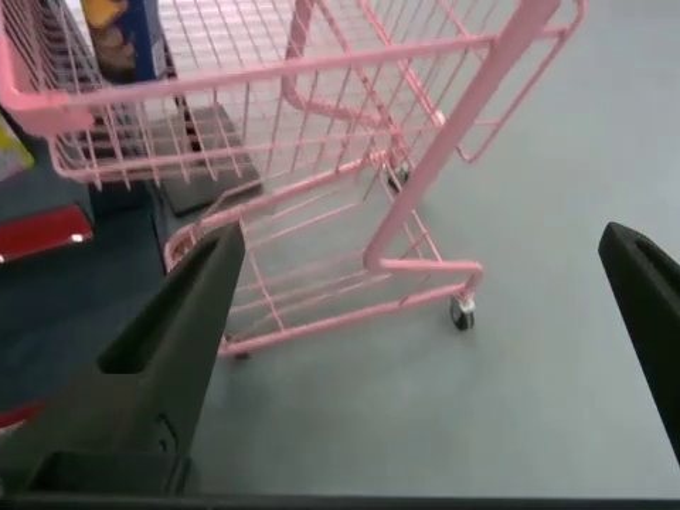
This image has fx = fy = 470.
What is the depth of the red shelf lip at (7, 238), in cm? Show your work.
Actual size ≈ 4.3 cm
Edges: (3, 222), (12, 258)
Size in pixels = √((12 - 3)² + (258 - 222)²) = 37 px
Distance from the camera = focal length · actual size / size in pixels = 470 · 4.3 / 37 = 54.6 cm
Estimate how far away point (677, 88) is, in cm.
157.1
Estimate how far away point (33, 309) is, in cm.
86.3
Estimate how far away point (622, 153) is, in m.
1.38
